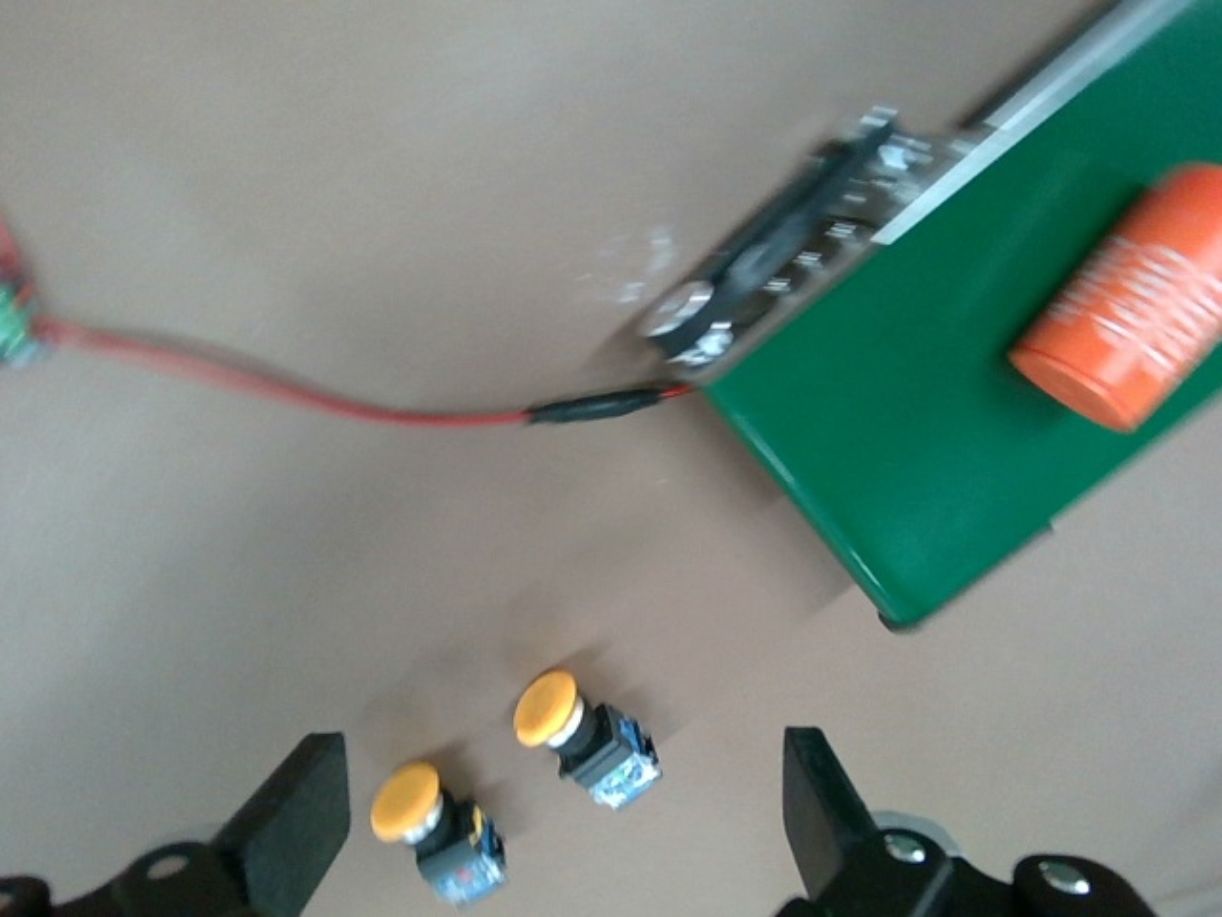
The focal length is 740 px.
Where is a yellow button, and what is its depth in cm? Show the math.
Location: (545, 707)
Endpoints: (518, 735), (573, 680)
Size in the image = sqrt((573 - 518)**2 + (735 - 680)**2) = 78 px
Actual size ~ 3.8 cm
Distance from the camera = focal length * actual size / size in the image = 740 * 3.8 / 78 = 36.1 cm
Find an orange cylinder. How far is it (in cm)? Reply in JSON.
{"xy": [1135, 319], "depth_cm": 25.1}
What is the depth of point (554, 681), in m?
0.37
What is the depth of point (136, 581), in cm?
32.9
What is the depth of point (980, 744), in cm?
45.7
